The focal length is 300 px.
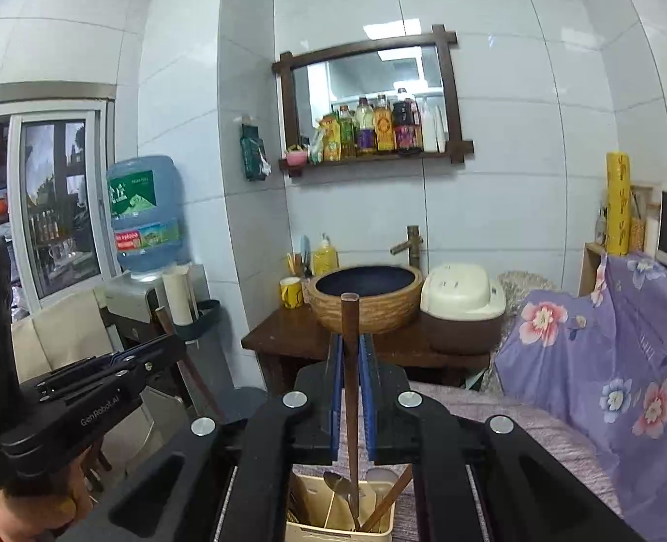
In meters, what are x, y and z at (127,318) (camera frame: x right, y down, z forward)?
(-0.717, 0.166, 0.845)

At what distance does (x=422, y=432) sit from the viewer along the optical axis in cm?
6.6

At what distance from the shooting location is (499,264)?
1.048m

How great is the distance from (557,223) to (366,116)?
85.2 cm

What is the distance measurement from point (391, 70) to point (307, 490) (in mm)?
1283

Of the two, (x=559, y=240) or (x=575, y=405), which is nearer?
(x=575, y=405)

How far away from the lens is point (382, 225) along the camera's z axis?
1.166m

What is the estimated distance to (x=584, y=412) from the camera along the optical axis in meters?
0.515

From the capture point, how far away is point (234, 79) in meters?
0.872

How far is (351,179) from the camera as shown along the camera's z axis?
1.153 m

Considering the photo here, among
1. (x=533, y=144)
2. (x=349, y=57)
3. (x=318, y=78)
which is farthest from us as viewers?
(x=318, y=78)

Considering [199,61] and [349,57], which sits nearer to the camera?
[199,61]

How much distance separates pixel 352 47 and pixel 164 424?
174.0 centimetres

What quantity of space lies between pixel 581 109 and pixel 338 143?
1016 mm

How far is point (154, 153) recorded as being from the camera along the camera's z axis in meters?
0.963

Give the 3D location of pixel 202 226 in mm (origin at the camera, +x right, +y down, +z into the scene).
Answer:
(-460, -155, 965)

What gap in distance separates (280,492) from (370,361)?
5.9cm

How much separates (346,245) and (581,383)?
1012 millimetres

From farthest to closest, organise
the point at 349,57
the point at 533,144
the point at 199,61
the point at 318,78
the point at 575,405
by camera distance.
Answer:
the point at 318,78, the point at 349,57, the point at 533,144, the point at 199,61, the point at 575,405

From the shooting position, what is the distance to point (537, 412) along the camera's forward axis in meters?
0.443

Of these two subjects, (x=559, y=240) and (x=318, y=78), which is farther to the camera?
(x=318, y=78)

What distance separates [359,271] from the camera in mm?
1133

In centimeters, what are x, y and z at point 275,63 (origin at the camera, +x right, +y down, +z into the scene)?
(-26.7, -91.1, 105.8)
